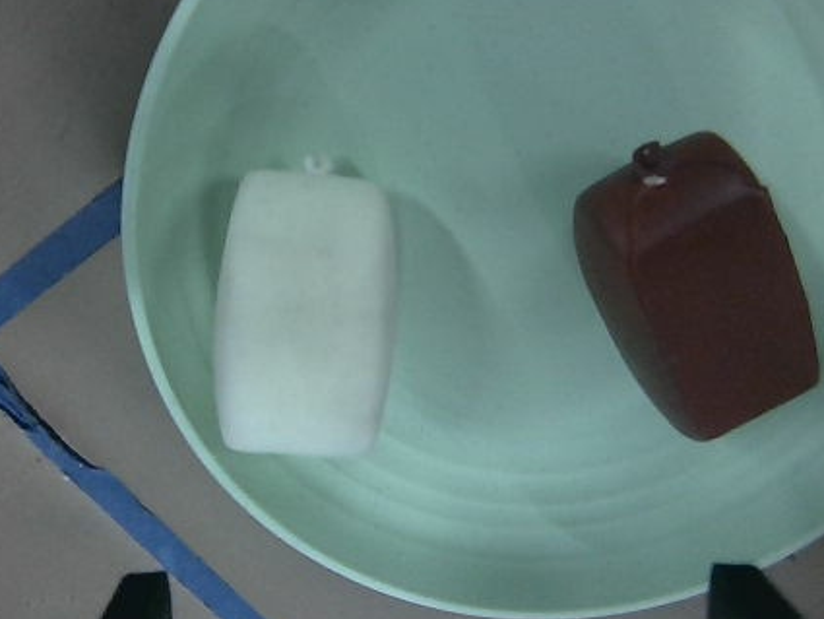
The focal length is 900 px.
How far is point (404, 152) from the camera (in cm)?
20.7
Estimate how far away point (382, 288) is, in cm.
18.5
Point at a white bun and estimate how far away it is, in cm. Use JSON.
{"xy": [305, 311], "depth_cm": 17.9}
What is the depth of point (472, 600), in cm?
22.8
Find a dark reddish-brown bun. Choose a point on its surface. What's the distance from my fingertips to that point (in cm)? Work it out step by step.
Where the fingertips would meet: pixel (433, 596), depth ≈ 16.0 cm
Dark reddish-brown bun: pixel (700, 307), depth ≈ 17.7 cm
Forward = object depth - fingertip depth = 17.7 - 16.0 = 1.7 cm
Right of the fingertips ≈ 5.4 cm
Down from the fingertips ≈ -5.1 cm
Straight-line distance = √(forward² + right² + down²) = √(1.7² + 5.4² + (-5.1)²) = 7.6 cm
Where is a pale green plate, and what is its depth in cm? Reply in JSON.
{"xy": [514, 37], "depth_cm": 19.8}
